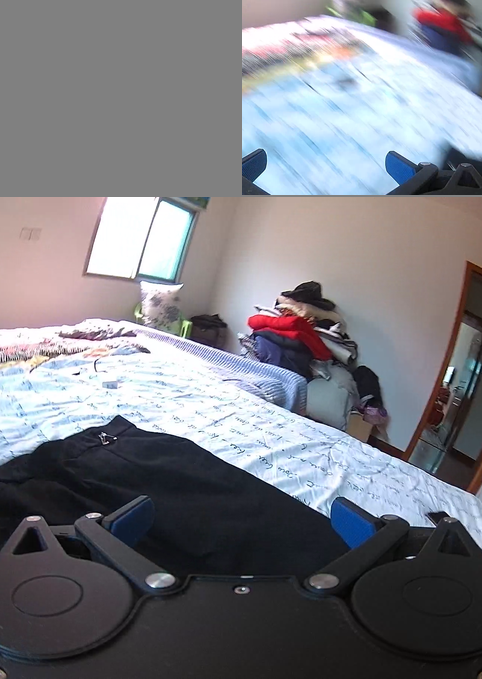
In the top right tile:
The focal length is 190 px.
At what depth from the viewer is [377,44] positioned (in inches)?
49.11

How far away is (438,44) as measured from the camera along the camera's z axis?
5.986ft

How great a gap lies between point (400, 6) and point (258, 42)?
2.440m

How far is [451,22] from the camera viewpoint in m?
1.727

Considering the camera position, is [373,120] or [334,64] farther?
[334,64]

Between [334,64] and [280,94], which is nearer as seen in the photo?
[280,94]

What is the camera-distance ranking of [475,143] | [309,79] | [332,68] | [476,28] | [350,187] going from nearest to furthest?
1. [350,187]
2. [475,143]
3. [309,79]
4. [332,68]
5. [476,28]

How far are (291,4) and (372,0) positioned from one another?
1498 millimetres

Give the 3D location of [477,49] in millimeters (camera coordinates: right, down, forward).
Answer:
(1465, -595, 1956)

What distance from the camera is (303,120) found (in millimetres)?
433

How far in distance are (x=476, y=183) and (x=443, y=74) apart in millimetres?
1115

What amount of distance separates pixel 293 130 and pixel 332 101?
0.155 meters

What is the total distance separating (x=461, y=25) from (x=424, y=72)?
137.9cm

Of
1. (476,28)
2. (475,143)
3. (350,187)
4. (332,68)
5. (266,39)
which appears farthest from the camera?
(476,28)

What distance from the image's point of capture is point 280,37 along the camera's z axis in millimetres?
1075

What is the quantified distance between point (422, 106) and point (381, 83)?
0.578 feet

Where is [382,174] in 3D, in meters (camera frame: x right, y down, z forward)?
(0.045, 0.150, 0.347)

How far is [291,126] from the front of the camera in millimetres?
407

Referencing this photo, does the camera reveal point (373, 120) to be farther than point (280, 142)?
Yes

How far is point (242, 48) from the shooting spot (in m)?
0.863

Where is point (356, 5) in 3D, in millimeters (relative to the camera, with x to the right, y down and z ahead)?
(-32, -1227, 2299)

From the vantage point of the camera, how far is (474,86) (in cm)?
105.7

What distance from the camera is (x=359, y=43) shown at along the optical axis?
1092mm
